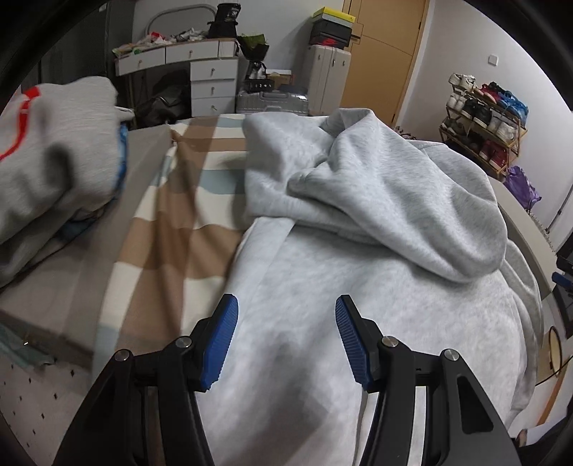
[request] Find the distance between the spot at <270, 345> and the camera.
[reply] The range from the camera to the spot at <270, 345> is 12.8 centimetres.
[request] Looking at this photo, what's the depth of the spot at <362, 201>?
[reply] Seen from the camera, the spot at <362, 201> lies at a depth of 17.8 centimetres.
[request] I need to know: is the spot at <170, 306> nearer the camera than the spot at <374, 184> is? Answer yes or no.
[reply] Yes.
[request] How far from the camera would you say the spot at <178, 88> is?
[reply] The estimated depth of the spot at <178, 88> from the camera is 119.7 centimetres.
